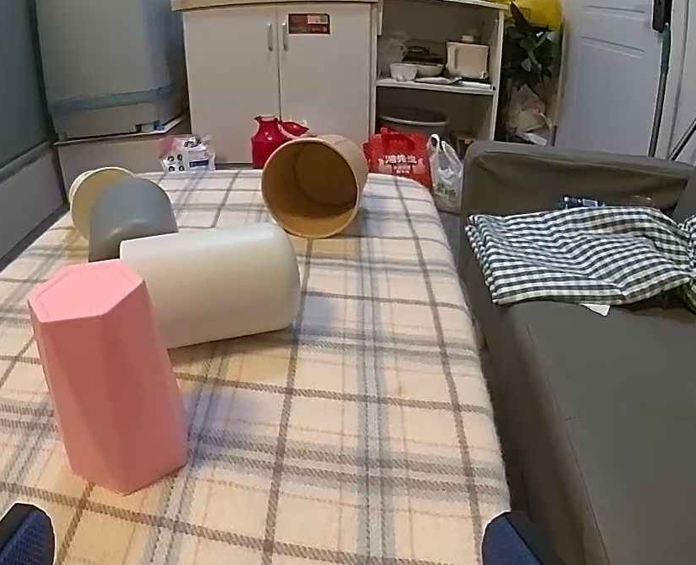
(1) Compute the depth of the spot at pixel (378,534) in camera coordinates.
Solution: 20.7 centimeters
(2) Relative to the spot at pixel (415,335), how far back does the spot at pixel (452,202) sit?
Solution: 154.2 centimeters
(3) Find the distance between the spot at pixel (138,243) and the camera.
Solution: 28.8 centimeters
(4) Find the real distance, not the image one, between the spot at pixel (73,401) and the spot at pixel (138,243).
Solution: 12.1 centimeters
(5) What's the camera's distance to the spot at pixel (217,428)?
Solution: 25.7 centimeters
